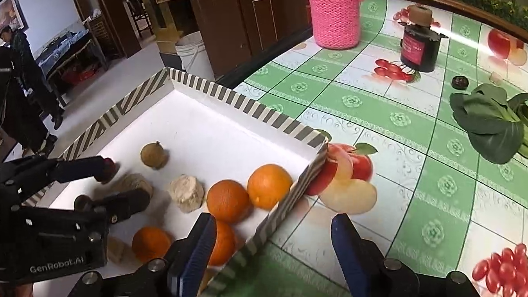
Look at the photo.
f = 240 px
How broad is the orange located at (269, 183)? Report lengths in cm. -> 3.2 cm.
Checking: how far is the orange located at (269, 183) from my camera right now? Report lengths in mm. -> 160 mm.
